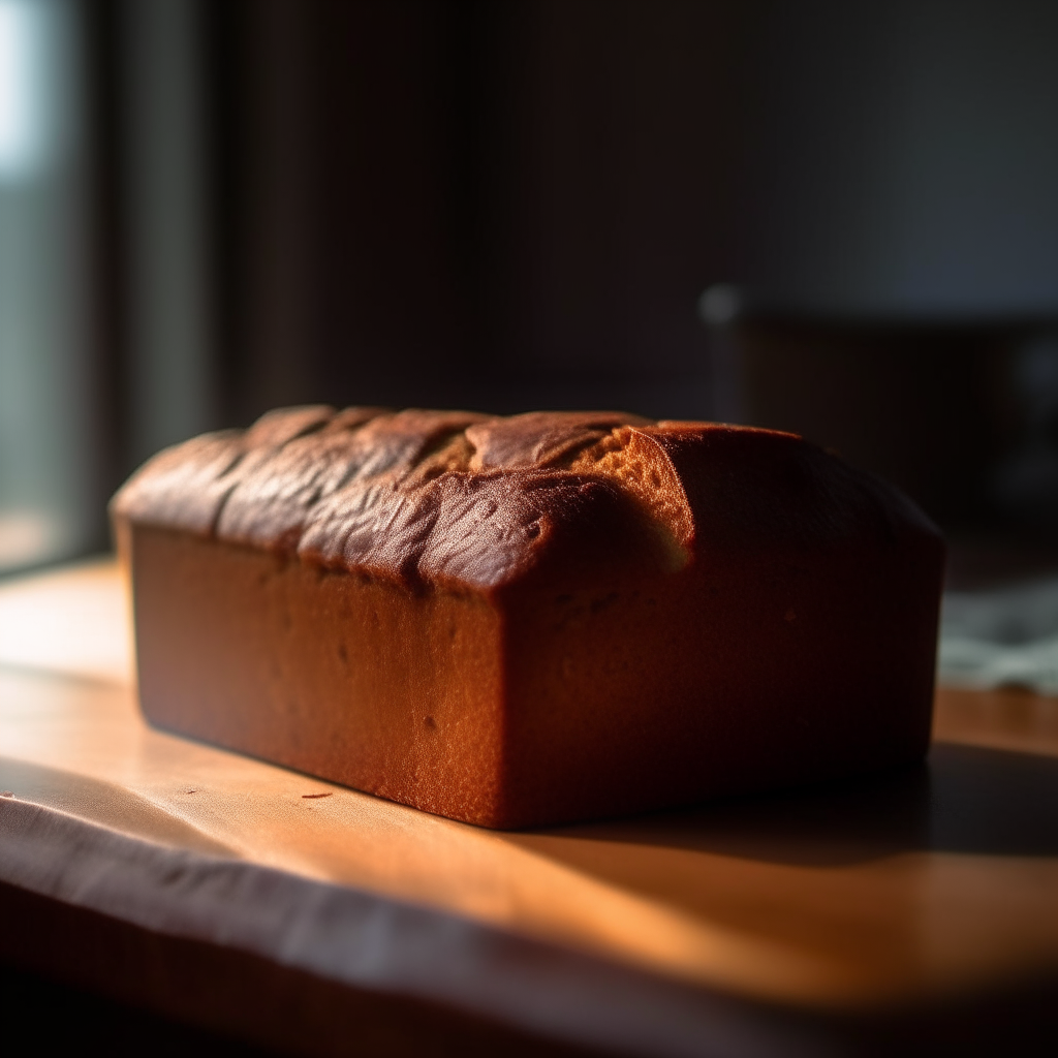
Query: Would a 5 centimetres slot accommodate the loaf of bread widthwise?
Result: no
Query: Depth of the loaf of bread from the viewer, in centimeters?
Result: around 55.8 centimetres
Query: The loaf of bread, length end to end, in centimeters?
Result: around 21.0 centimetres
